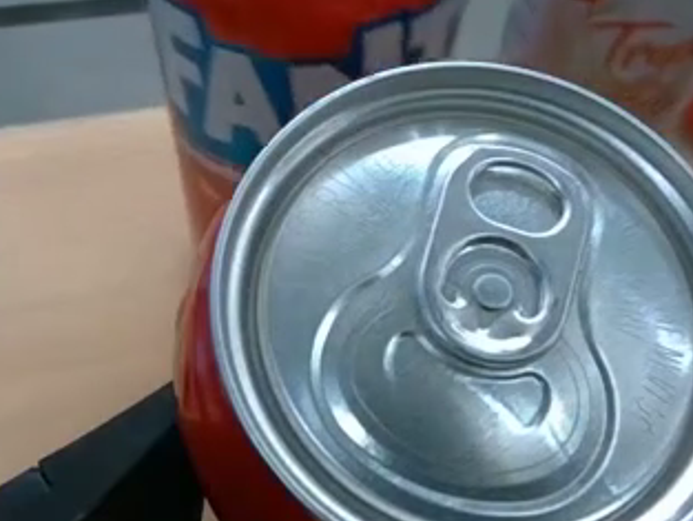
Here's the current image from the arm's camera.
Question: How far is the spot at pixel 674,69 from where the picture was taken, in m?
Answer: 0.173 metres

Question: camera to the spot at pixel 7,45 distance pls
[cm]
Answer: 166.7 centimetres

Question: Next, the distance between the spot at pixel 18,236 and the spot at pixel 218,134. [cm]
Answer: 10.1 centimetres

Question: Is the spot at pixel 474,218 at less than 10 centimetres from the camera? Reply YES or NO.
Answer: YES

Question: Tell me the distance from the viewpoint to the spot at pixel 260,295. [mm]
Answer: 68 millimetres

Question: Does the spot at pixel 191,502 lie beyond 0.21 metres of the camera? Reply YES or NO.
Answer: NO

